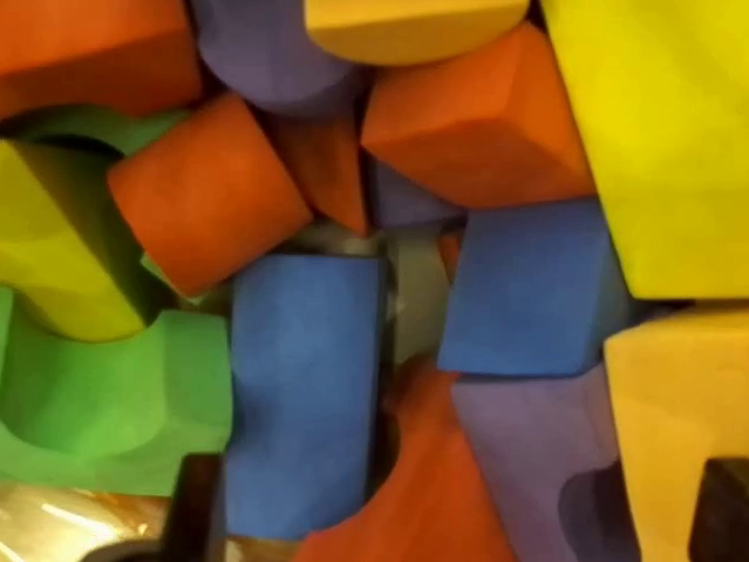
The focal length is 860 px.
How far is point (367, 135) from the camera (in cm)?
16.4
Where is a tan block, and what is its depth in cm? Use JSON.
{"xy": [728, 393], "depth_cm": 15.1}
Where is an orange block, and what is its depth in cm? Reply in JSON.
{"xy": [413, 553], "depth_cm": 19.2}
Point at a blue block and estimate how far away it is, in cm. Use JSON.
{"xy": [302, 397], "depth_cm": 20.3}
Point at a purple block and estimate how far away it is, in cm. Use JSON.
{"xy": [547, 500], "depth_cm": 18.8}
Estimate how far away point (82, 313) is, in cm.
21.7
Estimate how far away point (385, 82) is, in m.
0.163
